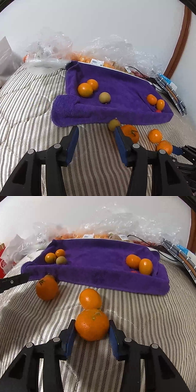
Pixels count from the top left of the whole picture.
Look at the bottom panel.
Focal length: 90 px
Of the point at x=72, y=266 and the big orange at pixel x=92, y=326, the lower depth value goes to the big orange at pixel x=92, y=326.
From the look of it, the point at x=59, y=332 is 113 millimetres from the camera.
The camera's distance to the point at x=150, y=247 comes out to 311 millimetres.
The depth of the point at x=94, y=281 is 168 millimetres.
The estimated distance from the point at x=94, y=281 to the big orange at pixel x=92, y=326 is 94 millimetres.
